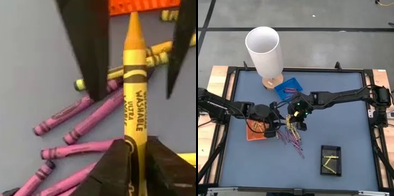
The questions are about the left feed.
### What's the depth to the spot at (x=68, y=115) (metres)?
0.230

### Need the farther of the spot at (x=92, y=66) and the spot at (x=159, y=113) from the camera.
spot at (x=159, y=113)

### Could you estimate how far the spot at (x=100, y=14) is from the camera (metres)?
0.106

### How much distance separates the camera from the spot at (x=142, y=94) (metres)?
0.100

